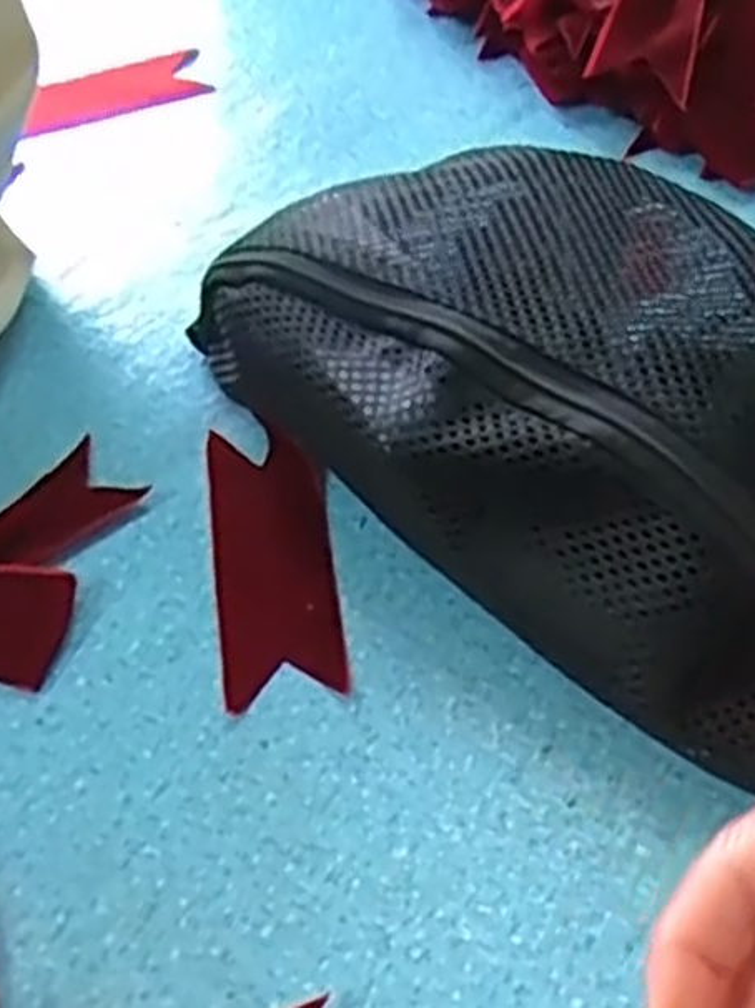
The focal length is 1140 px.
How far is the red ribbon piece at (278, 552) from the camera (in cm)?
37.4
